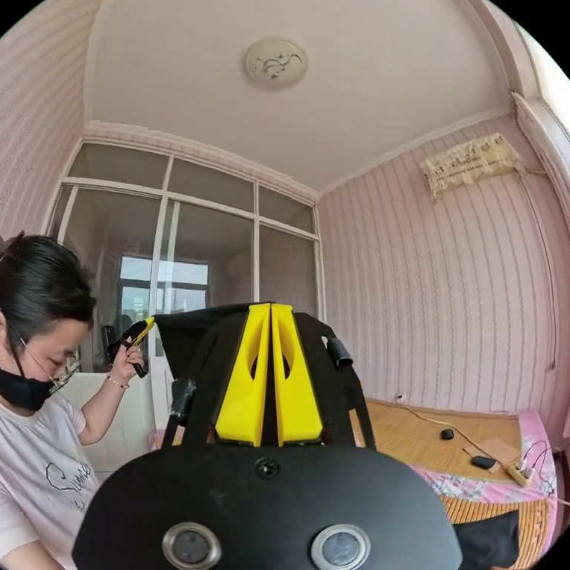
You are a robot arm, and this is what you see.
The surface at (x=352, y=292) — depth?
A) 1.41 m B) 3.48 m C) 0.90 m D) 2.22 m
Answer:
D
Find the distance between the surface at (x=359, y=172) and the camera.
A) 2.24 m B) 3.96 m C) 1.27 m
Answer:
A
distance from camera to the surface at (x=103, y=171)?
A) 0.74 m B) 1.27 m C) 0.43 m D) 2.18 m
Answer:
B
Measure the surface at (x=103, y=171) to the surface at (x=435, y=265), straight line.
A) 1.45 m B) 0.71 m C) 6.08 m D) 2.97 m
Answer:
D
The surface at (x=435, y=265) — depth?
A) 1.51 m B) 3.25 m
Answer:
A
